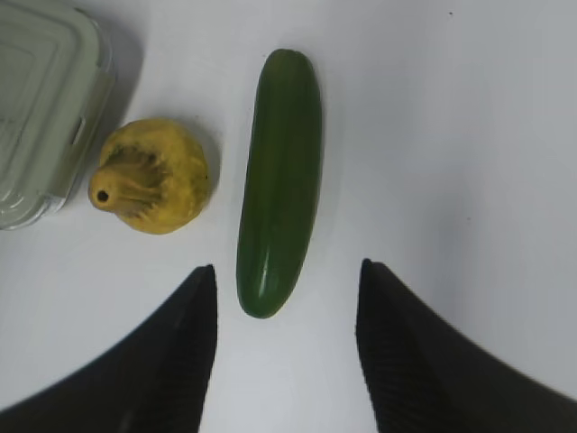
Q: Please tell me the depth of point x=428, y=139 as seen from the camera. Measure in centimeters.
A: 31.9 cm
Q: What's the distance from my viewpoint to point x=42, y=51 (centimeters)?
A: 27.2 cm
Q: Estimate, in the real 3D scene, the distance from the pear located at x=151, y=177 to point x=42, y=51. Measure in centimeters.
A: 10.5 cm
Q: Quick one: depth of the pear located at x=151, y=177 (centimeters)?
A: 25.9 cm
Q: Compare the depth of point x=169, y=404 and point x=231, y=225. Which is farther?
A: Point x=231, y=225
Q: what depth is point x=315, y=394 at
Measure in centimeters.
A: 30.9 cm
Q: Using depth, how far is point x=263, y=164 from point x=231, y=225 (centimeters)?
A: 5.9 cm
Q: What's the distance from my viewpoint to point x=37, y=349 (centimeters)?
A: 31.8 cm
